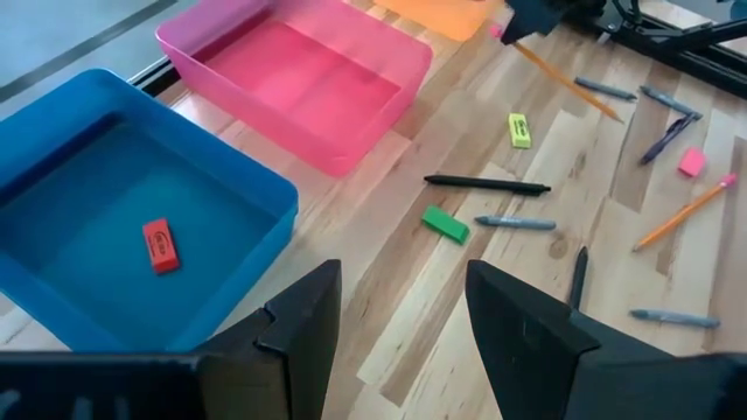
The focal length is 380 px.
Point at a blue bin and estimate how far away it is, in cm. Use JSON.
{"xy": [112, 167], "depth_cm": 38.6}
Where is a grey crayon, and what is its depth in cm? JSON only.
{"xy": [644, 314], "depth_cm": 36.8}
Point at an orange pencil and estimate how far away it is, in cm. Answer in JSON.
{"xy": [730, 179], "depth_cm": 46.6}
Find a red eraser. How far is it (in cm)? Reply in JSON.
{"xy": [161, 250], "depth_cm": 34.0}
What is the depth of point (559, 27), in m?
0.591
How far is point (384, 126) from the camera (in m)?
0.430
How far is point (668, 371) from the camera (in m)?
0.044
